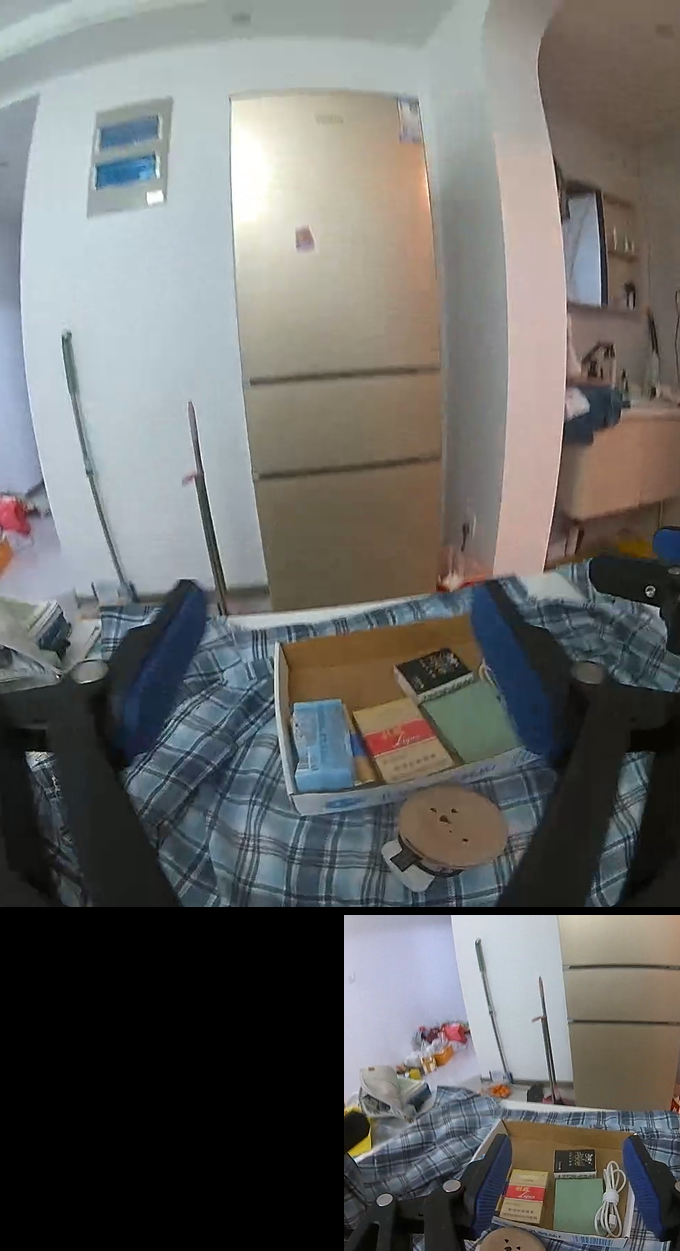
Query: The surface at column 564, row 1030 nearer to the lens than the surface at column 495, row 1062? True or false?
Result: True.
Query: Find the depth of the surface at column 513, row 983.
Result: 157.3 cm.
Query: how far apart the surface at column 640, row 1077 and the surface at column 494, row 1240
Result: 102.3 cm.
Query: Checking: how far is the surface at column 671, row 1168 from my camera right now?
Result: 29.5 cm.
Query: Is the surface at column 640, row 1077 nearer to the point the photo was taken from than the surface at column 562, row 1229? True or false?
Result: False.
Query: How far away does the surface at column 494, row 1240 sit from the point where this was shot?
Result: 25.3 cm.
